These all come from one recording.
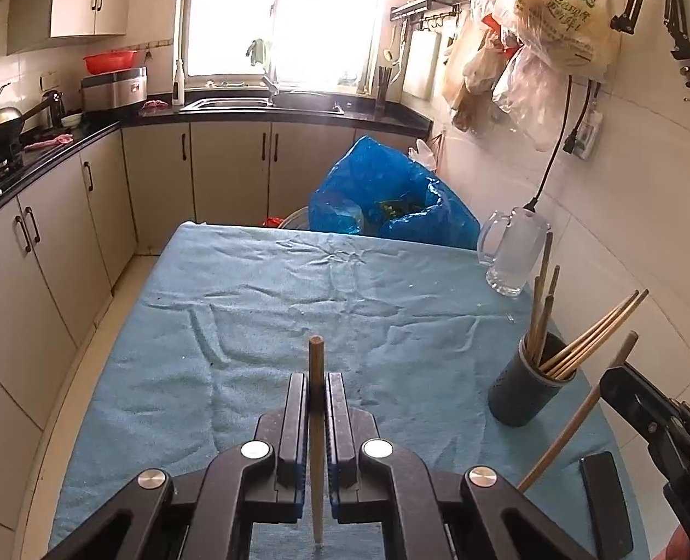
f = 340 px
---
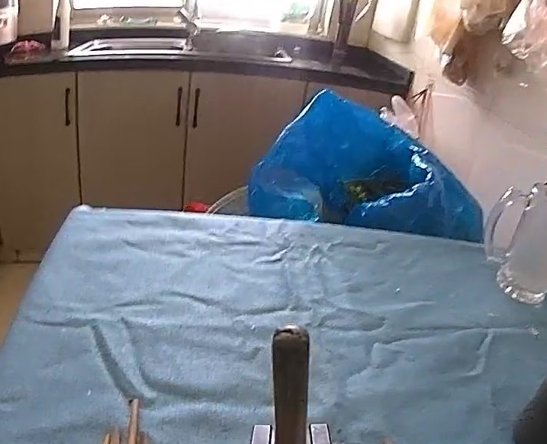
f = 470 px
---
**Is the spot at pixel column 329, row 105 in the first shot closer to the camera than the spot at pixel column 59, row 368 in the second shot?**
No.

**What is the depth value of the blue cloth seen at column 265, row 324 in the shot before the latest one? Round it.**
About 43 cm.

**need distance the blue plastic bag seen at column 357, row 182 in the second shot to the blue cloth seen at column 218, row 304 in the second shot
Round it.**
About 56 cm.

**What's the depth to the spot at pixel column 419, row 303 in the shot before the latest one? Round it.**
About 52 cm.

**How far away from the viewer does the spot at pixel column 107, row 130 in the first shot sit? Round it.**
About 107 cm.

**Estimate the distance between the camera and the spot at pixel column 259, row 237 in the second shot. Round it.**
About 60 cm.

